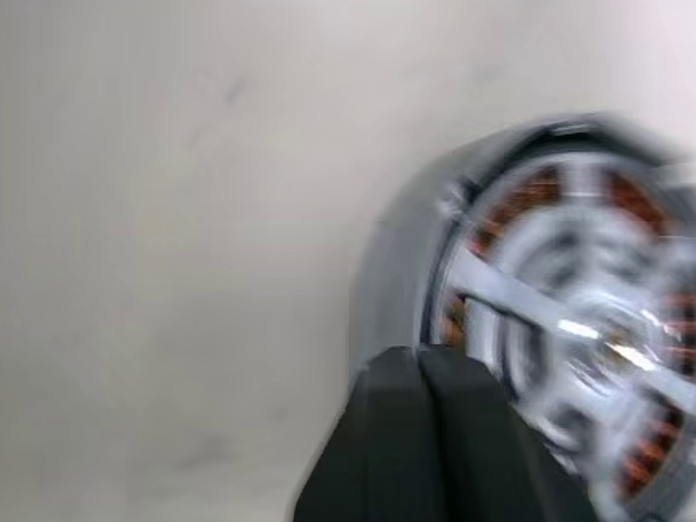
Check the photo: how much farther is pixel (624, 450) than pixel (491, 377) (inches)? 1.8 inches
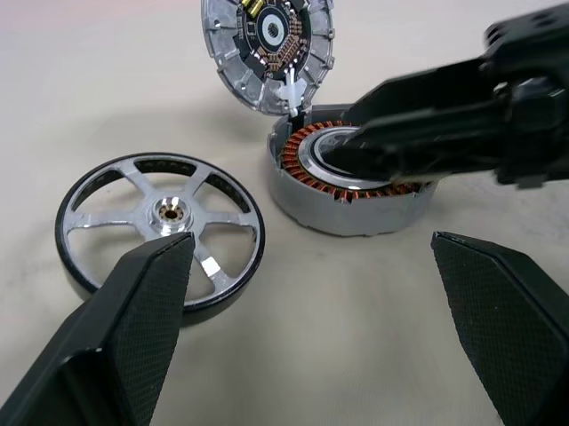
Check the photo: how much farther is pixel (148, 189) than pixel (492, 268) (inches)? 3.1 inches
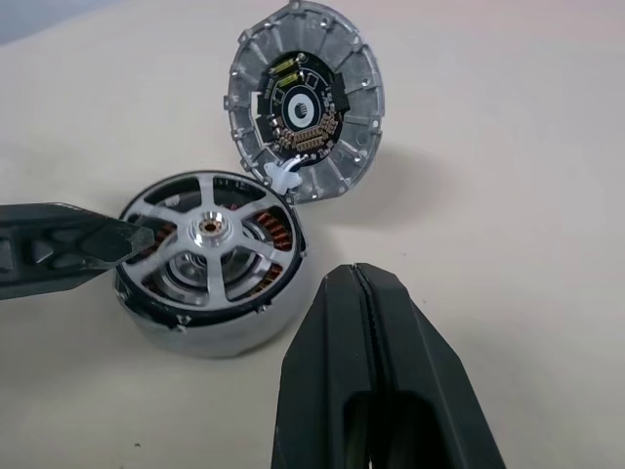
Check the photo: how much farther is pixel (338, 188) than pixel (222, 260) (inches)? 1.2 inches
